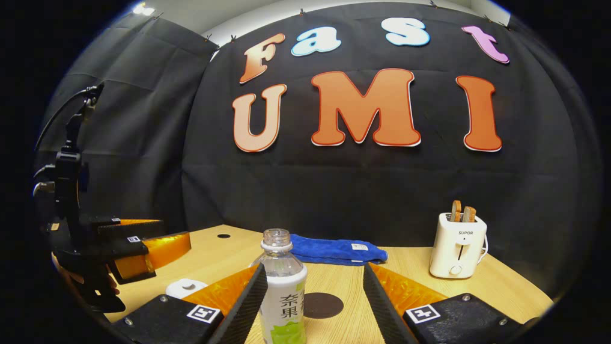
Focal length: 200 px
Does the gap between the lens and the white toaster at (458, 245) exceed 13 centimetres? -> Yes
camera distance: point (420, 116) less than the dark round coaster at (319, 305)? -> No
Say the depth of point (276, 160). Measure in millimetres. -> 676 millimetres
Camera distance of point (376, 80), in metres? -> 0.517 metres
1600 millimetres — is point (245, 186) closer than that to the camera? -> Yes
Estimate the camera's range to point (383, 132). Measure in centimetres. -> 51.0 centimetres
